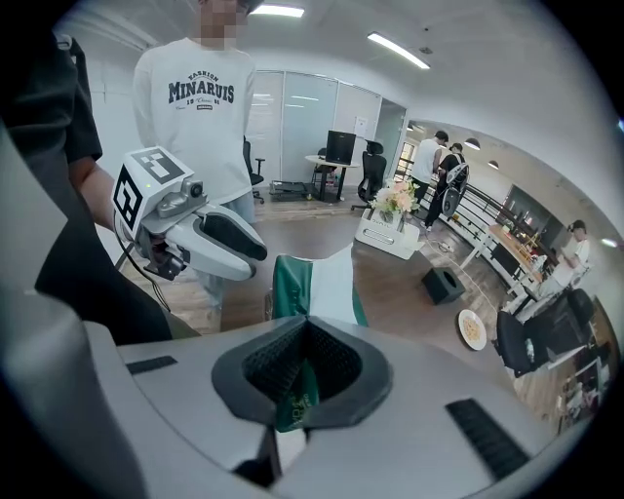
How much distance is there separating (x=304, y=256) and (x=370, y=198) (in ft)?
6.36

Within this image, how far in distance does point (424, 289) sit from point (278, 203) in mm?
2504

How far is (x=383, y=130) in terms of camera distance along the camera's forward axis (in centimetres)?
294.4

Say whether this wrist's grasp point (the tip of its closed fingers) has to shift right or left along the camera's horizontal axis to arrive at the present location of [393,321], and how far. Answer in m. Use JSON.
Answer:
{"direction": "right", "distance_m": 0.238}

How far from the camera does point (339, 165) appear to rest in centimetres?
208.2

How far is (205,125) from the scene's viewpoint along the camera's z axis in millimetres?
357

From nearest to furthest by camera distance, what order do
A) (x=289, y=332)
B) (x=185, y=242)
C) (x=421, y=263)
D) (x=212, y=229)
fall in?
1. (x=289, y=332)
2. (x=185, y=242)
3. (x=212, y=229)
4. (x=421, y=263)

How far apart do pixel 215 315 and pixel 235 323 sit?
96.1 centimetres

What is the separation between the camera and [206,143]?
0.40 meters

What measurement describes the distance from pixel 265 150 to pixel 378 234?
306.5cm

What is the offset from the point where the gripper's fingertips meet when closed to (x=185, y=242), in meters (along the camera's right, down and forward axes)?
(-0.121, -0.057, 0.019)

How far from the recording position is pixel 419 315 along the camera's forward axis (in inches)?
14.22

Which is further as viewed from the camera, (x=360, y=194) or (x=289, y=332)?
(x=360, y=194)

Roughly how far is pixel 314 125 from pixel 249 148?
4.684ft

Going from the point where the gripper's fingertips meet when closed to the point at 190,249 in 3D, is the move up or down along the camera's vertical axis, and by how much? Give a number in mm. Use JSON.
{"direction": "up", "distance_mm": 49}

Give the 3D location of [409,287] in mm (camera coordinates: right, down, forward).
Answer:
(340, 144, 439)

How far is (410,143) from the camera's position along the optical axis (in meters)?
3.26

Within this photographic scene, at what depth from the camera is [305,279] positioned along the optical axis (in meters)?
0.14

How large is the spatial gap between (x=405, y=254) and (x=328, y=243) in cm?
32.0

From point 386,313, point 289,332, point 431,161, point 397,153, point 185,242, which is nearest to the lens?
point 289,332

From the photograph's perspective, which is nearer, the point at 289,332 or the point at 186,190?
the point at 289,332

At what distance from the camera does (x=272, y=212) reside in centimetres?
227.5

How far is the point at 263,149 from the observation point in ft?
8.60

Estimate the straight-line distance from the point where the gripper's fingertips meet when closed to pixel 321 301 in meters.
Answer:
0.02

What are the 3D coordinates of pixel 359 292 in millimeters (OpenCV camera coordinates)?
(148, 140, 416)

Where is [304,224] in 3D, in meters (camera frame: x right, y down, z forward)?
(-0.023, -0.098, 0.662)
